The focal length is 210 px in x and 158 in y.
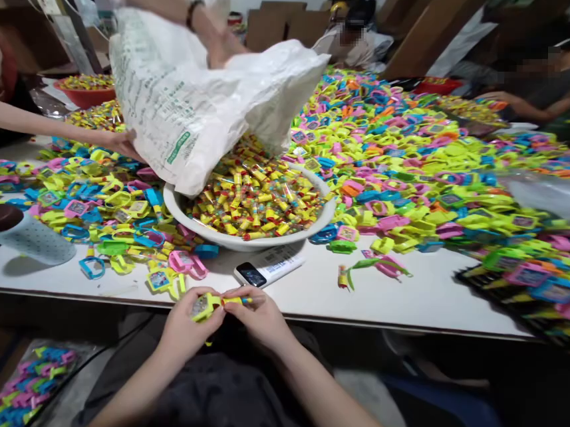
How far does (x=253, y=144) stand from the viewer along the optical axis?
1.455 ft

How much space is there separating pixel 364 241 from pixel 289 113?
1.381 ft

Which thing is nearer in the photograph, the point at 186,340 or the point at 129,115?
the point at 186,340

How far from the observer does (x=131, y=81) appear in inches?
10.01

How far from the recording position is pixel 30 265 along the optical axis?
0.294m

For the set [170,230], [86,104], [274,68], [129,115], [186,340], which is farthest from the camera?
[86,104]

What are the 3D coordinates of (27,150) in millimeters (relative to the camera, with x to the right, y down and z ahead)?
(-929, -312, 516)

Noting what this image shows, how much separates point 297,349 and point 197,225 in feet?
0.878

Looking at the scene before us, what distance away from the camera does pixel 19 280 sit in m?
0.275

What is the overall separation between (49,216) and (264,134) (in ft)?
1.840

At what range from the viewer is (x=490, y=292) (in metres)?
0.567

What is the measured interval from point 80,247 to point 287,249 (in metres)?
0.452

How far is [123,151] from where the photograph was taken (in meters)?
0.361

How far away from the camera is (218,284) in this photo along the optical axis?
15.10 inches

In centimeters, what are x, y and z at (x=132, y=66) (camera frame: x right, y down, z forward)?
(-21.5, -28.4, 24.2)

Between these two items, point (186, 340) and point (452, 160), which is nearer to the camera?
point (186, 340)

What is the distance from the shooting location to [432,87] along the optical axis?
5.907 feet

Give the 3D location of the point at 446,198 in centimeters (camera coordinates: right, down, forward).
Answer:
(37.5, -5.1, 64.3)

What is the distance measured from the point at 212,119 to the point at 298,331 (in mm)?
533

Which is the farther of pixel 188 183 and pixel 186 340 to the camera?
pixel 188 183

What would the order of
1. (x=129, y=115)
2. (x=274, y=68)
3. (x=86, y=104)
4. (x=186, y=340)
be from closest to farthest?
(x=186, y=340), (x=274, y=68), (x=129, y=115), (x=86, y=104)

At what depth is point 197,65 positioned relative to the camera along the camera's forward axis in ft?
1.039

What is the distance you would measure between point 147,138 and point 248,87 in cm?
20.2
